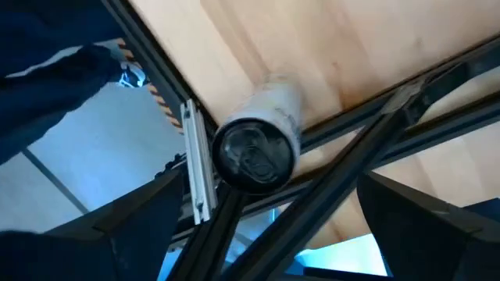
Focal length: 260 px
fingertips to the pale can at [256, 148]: 5.3 cm
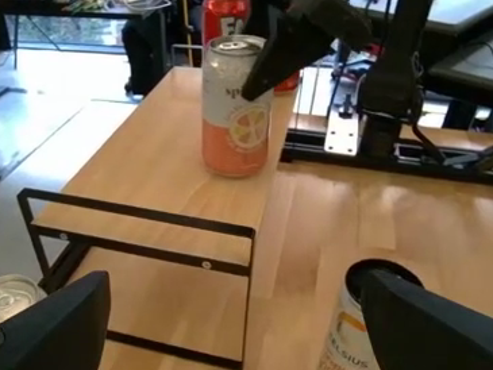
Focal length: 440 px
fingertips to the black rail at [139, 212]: 24.1 cm
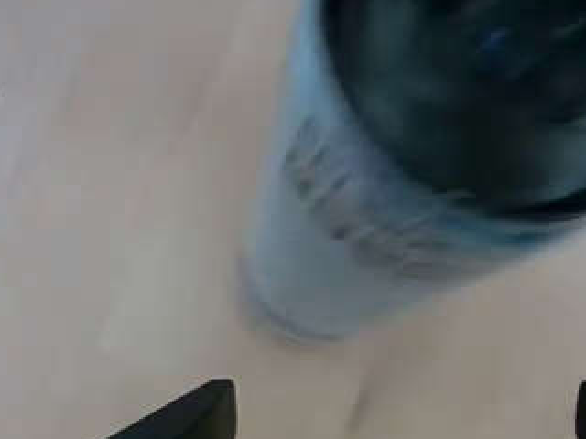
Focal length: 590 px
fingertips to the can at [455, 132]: 4.9 cm
